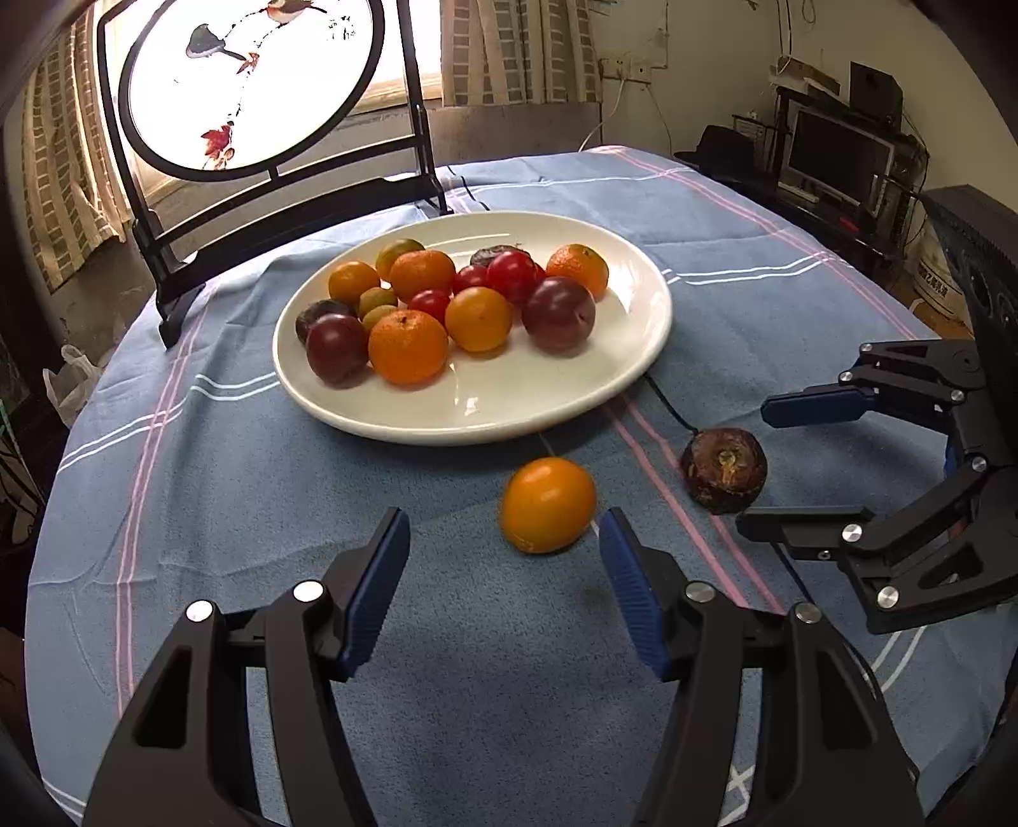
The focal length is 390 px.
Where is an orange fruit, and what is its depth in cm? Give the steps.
Location: (549, 500)
Opposite edges: (525, 552), (569, 462)
Size in the image = sqrt((569 - 525)**2 + (552 - 462)**2) = 100 px
Actual size ~ 3.8 cm
Depth = focal length * actual size / size in the image = 390 * 3.8 / 100 = 14.8 cm
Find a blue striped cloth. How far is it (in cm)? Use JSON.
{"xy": [503, 701], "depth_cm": 11.1}
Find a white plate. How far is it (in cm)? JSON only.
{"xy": [521, 392], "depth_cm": 20.4}
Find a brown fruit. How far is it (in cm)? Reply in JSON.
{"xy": [723, 463], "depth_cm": 15.0}
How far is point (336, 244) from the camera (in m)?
0.395
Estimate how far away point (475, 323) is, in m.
0.208
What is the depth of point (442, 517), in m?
0.165
